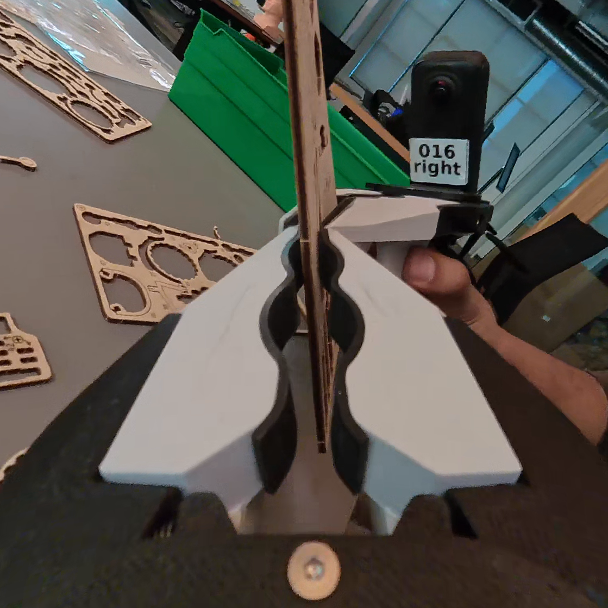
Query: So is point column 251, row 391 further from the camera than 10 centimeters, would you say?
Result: No
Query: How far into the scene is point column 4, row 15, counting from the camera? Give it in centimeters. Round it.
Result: 37
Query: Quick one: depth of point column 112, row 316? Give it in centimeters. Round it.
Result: 22
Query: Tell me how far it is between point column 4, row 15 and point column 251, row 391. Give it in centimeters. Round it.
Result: 47
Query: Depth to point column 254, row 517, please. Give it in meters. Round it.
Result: 0.19
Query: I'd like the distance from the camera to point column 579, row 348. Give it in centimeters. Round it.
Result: 393
